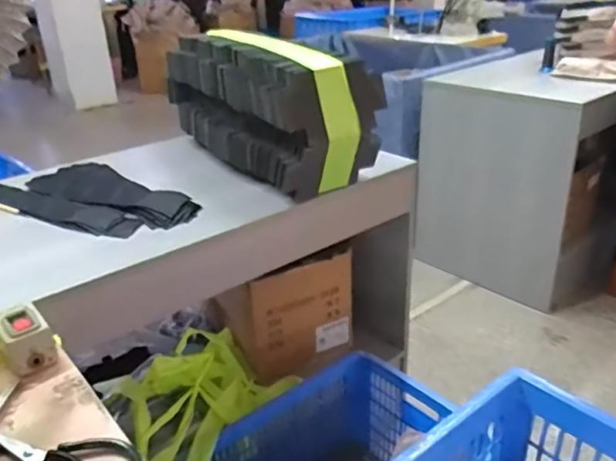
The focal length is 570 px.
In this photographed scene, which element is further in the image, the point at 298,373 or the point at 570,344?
the point at 570,344

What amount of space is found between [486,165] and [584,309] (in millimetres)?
613

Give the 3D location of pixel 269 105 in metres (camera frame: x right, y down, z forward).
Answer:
(-0.070, -0.230, 1.050)

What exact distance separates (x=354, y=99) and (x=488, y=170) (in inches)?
41.80

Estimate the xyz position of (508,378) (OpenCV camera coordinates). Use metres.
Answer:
(0.352, 0.261, 1.004)

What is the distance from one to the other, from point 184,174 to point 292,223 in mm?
335

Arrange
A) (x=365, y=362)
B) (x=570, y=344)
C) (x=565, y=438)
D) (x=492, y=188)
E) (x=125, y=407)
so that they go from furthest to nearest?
(x=492, y=188)
(x=570, y=344)
(x=365, y=362)
(x=125, y=407)
(x=565, y=438)

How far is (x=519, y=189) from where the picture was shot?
6.256 feet

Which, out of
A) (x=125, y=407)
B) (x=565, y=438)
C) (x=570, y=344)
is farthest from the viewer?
(x=570, y=344)

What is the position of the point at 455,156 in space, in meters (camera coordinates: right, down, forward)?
(0.527, -0.266, 2.040)

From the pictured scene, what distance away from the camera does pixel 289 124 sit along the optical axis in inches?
40.74

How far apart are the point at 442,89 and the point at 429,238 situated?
550 mm

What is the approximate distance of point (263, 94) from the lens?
1.07m

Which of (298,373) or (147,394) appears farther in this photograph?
(298,373)

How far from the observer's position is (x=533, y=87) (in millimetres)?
1842

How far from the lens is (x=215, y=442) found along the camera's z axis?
3.708ft

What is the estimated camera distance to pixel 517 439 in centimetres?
106.1

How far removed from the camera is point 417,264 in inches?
86.29

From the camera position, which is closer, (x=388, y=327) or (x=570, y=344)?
(x=388, y=327)

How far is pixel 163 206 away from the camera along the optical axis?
107.4cm

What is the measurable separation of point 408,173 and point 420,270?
37.56 inches

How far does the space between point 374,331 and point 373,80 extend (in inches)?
26.31

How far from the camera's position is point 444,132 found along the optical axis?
6.755 ft
